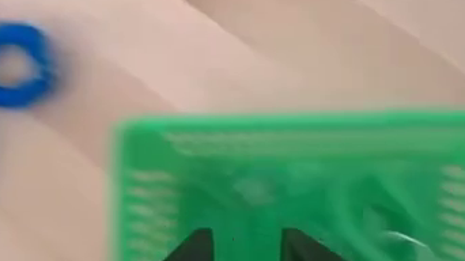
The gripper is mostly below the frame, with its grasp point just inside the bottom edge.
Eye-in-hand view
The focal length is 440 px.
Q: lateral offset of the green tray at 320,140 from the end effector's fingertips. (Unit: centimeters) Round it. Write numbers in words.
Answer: Four centimetres right.
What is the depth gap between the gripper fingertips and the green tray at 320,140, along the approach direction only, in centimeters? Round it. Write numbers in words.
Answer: Eight centimetres.
